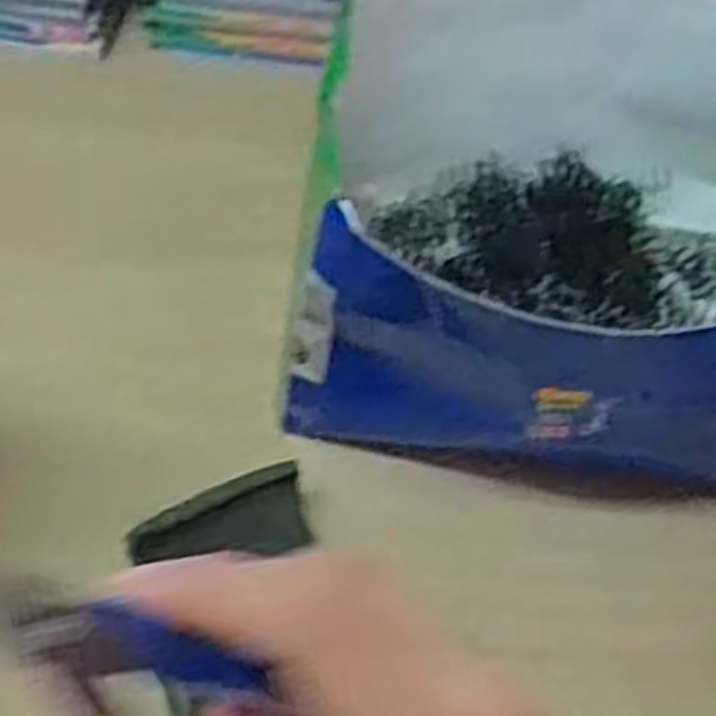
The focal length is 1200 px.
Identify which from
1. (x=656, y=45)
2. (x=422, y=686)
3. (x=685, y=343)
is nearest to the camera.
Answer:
(x=422, y=686)

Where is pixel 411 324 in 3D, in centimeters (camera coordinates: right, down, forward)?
(2.0, -1.2, 44.0)

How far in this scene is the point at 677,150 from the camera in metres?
0.598

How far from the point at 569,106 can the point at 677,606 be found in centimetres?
26.1

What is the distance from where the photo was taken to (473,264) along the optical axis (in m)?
0.591

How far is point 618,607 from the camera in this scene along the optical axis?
1.521 feet

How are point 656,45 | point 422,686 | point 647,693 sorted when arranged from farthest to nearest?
point 656,45
point 647,693
point 422,686

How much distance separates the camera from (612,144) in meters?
0.610

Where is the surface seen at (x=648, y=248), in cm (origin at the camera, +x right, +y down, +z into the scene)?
(14.2, -5.3, 59.7)

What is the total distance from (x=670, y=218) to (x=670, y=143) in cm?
3.6

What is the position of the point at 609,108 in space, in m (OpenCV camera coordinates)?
(0.123, -0.122, 0.604)

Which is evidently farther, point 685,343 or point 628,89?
point 628,89

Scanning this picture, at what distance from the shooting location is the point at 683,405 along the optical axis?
0.435m

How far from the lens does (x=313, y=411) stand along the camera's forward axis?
0.508m

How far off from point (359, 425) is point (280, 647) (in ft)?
0.937

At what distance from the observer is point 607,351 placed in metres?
0.407

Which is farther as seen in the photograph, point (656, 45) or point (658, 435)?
point (656, 45)

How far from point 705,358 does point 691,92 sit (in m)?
0.218

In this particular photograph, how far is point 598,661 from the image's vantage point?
456 millimetres

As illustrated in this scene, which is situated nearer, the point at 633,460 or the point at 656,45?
the point at 633,460

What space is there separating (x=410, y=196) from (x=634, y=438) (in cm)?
20.3

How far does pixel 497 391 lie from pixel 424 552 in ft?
0.268

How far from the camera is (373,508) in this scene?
49.5 centimetres
